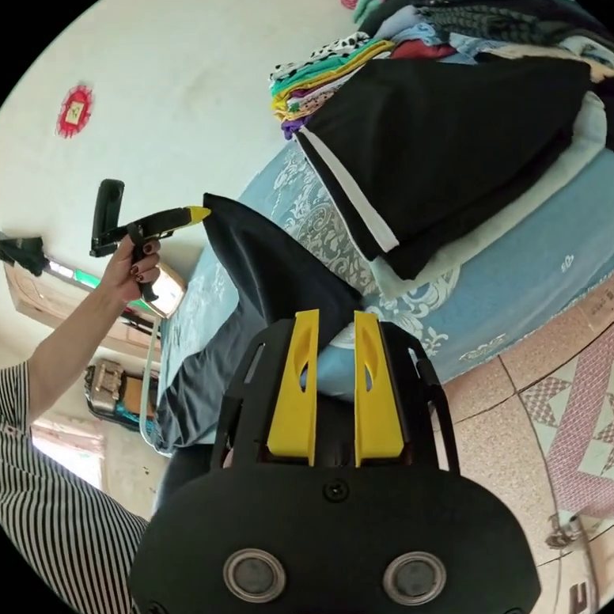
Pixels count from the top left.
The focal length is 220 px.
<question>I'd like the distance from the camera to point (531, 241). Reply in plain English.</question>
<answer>In this image, the depth of point (531, 241) is roughly 18 cm.</answer>
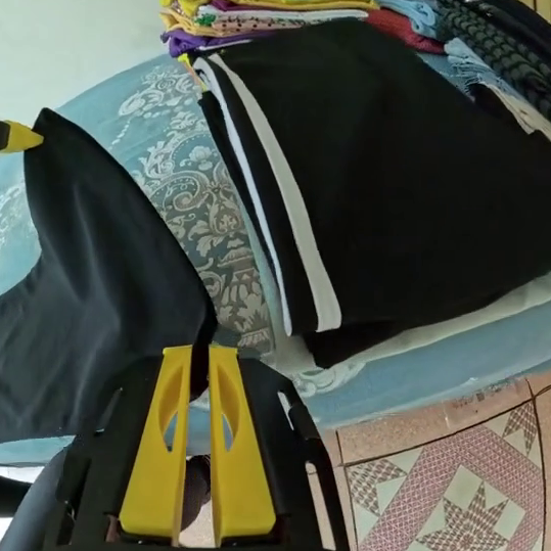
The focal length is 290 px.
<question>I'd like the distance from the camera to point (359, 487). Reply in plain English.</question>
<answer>In this image, the depth of point (359, 487) is roughly 75 cm.</answer>
